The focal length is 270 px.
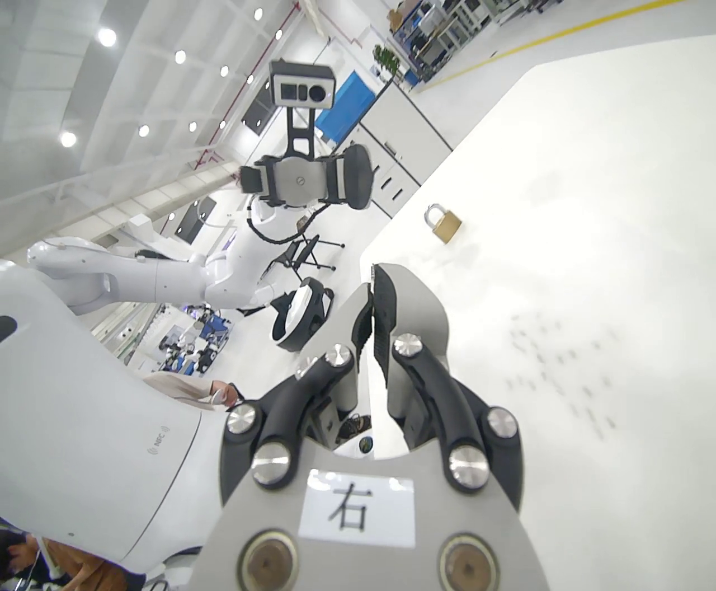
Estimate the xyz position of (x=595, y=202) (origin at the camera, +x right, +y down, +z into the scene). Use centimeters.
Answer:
(22.9, -7.6, 25.1)

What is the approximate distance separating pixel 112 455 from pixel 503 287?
0.50 metres

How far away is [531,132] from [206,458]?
695 millimetres

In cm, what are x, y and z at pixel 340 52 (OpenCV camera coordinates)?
(-41.1, -473.3, 536.5)

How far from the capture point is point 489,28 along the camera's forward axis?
4.41 meters

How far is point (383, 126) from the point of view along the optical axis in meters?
2.12

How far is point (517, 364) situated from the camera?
22.4 centimetres

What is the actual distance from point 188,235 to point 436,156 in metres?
5.20

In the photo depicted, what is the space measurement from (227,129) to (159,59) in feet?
6.95

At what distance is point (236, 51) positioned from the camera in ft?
15.05

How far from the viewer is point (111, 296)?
18.36 inches

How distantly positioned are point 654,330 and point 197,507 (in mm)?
506

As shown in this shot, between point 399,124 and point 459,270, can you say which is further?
point 399,124

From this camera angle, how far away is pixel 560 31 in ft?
7.57

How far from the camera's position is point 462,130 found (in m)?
2.76

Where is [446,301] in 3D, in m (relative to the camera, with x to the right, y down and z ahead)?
(0.111, 0.026, 0.347)

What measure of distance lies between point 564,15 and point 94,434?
433.6cm

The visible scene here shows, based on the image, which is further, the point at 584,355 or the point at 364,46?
the point at 364,46

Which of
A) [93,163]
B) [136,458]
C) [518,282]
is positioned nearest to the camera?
[518,282]

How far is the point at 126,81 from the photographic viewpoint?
3193mm

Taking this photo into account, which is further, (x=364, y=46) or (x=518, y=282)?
(x=364, y=46)

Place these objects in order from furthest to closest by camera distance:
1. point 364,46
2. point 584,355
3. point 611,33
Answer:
point 364,46 → point 611,33 → point 584,355

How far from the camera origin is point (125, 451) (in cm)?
30.7
